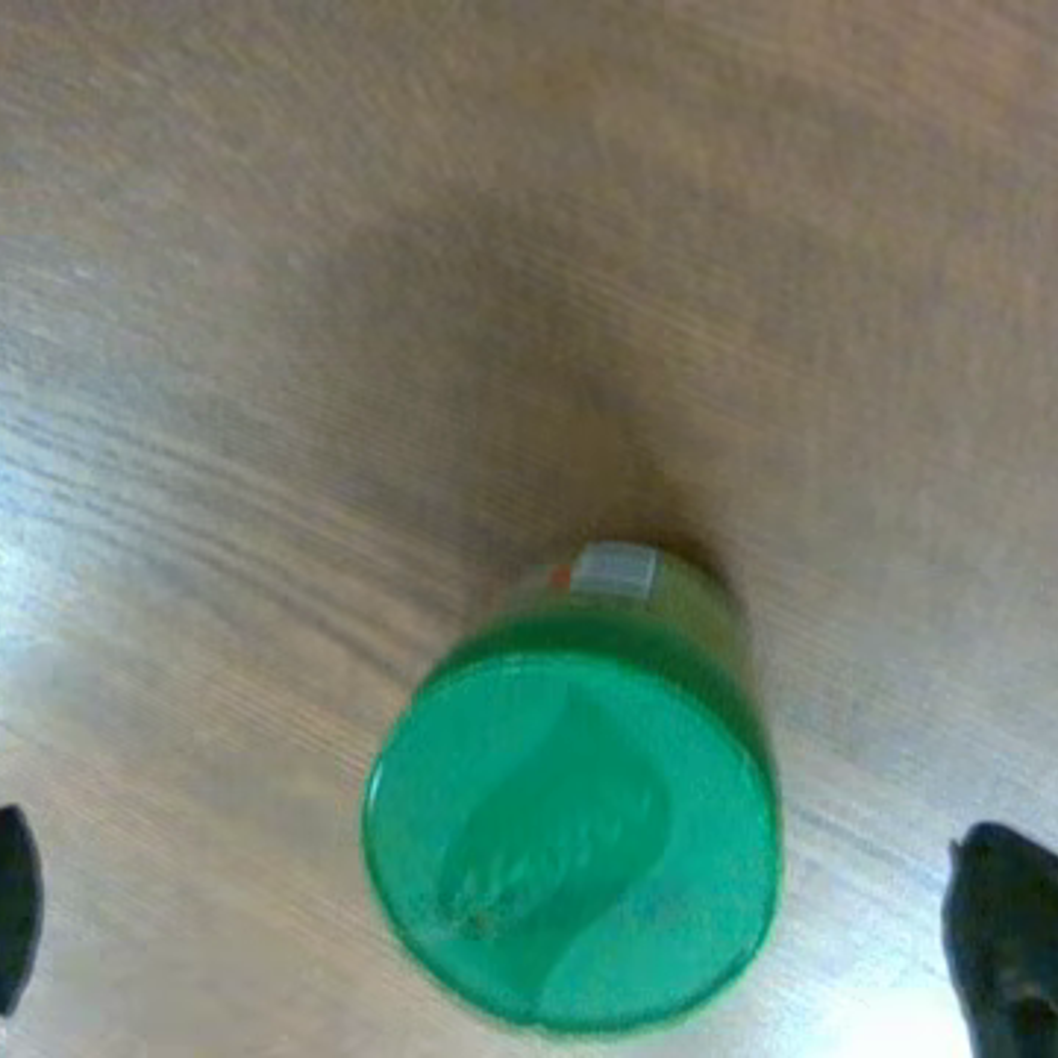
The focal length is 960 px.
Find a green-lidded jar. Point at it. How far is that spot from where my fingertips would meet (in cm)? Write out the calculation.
Where the fingertips would meet: pixel (465, 876), depth ≈ 9.5 cm
Green-lidded jar: pixel (571, 794), depth ≈ 14.7 cm
Ahead = object depth - fingertip depth = 14.7 - 9.5 = 5.2 cm
Right of the fingertips ≈ 1.6 cm
Down from the fingertips ≈ 0.7 cm
Distance = sqrt(ahead^2 + right^2 + down^2) = sqrt(5.2^2 + 1.6^2 + 0.7^2) = 5.5 cm
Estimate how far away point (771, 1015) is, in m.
0.232
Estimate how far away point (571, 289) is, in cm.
21.3
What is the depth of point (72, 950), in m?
0.279
